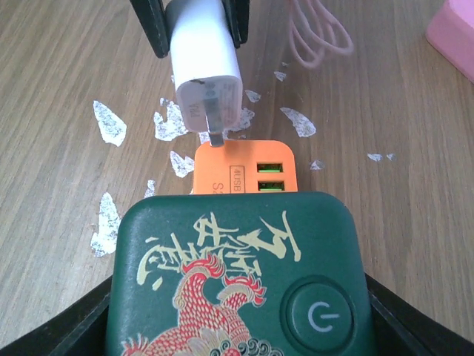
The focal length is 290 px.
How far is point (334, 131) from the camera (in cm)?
18.7
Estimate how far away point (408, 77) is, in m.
0.211
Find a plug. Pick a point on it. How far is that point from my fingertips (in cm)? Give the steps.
Where the fingertips would meet: pixel (239, 278), depth ≈ 9.6 cm
Plug: pixel (244, 166), depth ≈ 13.9 cm
Ahead = object depth − fingertip depth = 13.9 − 9.6 = 4.3 cm
Right of the fingertips ≈ 0.3 cm
Down from the fingertips ≈ -3.9 cm
Straight-line distance = √(ahead² + right² + down²) = √(4.3² + 0.3² + (-3.9)²) = 5.8 cm
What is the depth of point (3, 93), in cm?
18.1
